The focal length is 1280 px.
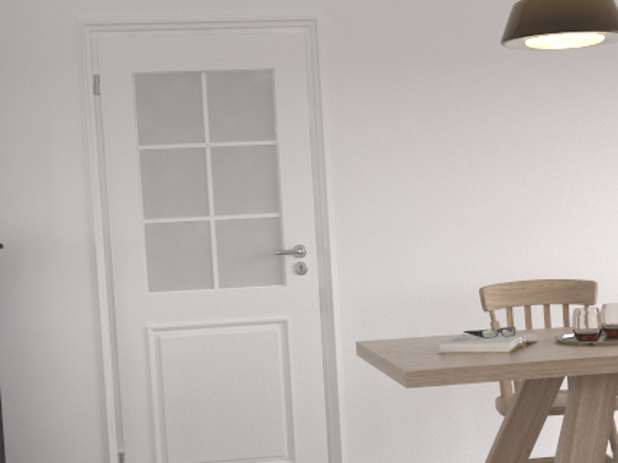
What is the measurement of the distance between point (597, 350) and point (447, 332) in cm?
199

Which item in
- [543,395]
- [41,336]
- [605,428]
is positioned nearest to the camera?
[605,428]

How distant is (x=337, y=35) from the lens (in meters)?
5.67

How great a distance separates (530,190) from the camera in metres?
5.76

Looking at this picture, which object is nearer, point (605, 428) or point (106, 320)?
point (605, 428)

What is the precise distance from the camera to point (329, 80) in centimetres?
567

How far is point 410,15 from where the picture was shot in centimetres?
571

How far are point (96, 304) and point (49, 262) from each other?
0.26 meters

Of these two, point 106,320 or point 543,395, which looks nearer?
point 543,395

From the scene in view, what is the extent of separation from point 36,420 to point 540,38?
2.80 meters

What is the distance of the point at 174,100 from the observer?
5.63 metres

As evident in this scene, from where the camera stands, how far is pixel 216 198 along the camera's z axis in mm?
5644

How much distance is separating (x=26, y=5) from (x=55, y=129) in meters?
0.53

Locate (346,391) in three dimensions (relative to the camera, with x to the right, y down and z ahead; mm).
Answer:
(167, 710, 5676)

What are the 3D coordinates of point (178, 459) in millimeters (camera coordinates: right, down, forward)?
(-564, 992, 5604)

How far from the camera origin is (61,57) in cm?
556

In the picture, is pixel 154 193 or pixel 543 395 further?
pixel 154 193

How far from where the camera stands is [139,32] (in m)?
5.61

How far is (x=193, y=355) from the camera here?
5.61 m

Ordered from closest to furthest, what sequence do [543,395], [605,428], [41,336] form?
[605,428] → [543,395] → [41,336]

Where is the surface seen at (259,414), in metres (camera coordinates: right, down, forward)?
(-0.21, 0.80, 5.64)

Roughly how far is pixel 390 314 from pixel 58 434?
1516 millimetres

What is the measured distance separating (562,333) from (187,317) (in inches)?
73.8
